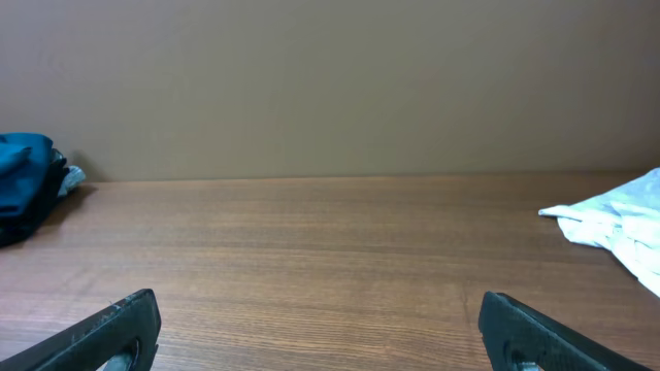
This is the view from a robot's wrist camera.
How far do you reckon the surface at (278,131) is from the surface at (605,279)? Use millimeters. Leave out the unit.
506
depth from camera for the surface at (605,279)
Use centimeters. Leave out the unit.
34.6
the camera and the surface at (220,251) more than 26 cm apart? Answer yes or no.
yes
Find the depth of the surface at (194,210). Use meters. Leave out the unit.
0.576
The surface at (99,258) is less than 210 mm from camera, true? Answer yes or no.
no
